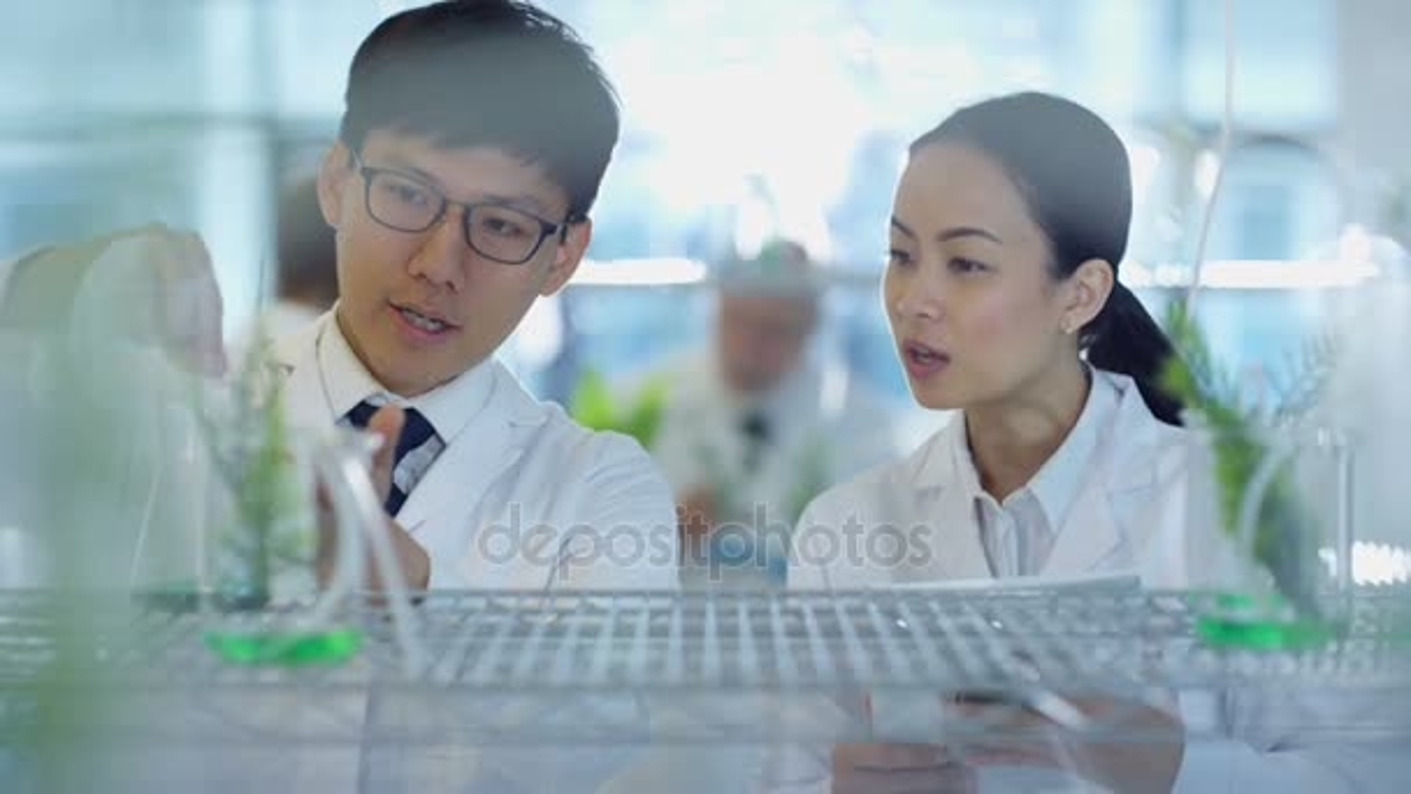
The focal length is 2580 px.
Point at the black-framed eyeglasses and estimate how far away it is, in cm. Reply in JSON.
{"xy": [474, 217], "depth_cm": 164.1}
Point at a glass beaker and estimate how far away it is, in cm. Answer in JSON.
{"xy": [1270, 532], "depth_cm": 146.3}
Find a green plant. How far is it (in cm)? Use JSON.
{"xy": [1252, 449], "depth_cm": 147.9}
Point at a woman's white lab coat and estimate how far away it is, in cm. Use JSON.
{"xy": [948, 528], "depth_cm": 169.4}
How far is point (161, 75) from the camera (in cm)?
173.0
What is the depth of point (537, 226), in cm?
166.4
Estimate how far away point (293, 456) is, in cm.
147.6
